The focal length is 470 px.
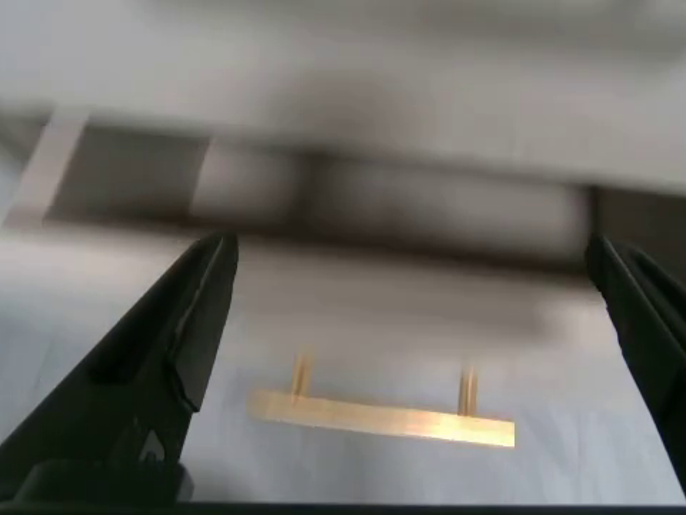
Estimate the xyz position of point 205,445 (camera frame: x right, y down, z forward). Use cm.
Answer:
(-18.2, 25.1, 63.7)

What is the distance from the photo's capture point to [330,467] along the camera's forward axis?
0.61m

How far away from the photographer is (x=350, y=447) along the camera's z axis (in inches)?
24.38

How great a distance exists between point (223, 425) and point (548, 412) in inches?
17.50

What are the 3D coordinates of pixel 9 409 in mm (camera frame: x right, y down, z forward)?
(-464, 213, 687)

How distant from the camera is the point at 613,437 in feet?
1.98

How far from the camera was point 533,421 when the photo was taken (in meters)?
0.62

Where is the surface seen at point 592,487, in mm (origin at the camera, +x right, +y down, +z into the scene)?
(326, 301, 583)

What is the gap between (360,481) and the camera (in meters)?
0.60

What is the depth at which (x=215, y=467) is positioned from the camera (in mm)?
626

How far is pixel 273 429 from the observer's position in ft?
2.10

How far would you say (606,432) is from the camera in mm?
605

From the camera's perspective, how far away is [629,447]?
1.953 feet
